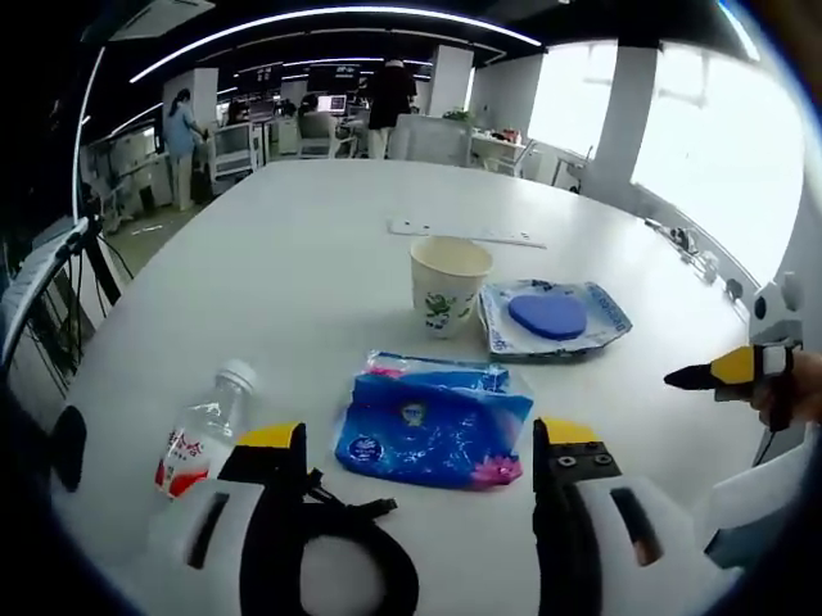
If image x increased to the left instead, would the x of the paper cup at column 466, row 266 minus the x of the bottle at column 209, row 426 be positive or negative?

Negative

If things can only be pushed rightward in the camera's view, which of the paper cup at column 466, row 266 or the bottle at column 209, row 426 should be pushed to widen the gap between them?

The paper cup

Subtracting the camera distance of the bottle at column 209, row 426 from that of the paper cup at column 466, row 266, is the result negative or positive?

Positive

